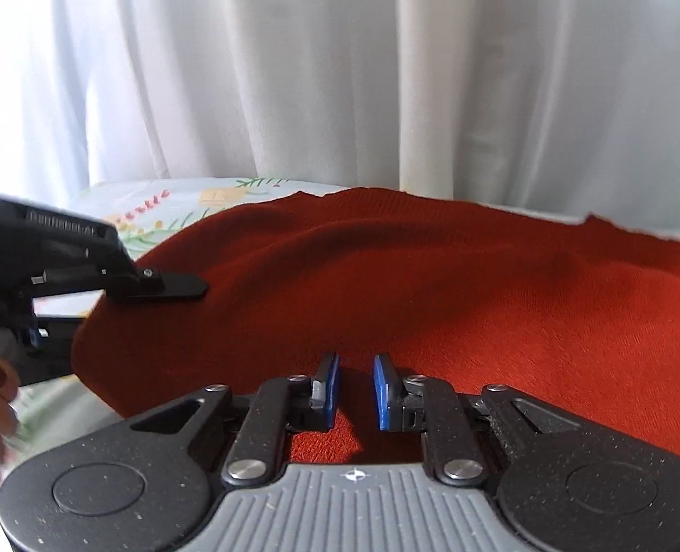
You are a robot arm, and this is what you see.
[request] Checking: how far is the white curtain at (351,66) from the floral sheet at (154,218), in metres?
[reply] My estimate is 0.289 metres.
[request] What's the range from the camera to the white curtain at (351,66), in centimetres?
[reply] The camera is 35.4 centimetres from the white curtain at (351,66).
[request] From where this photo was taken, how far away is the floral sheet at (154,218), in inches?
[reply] About 15.8 inches from the camera.
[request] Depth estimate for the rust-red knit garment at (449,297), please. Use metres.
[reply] It's 0.185 metres away.
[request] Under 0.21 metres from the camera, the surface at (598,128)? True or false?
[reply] False
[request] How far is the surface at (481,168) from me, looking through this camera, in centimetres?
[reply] Roughly 38.7 centimetres from the viewpoint.
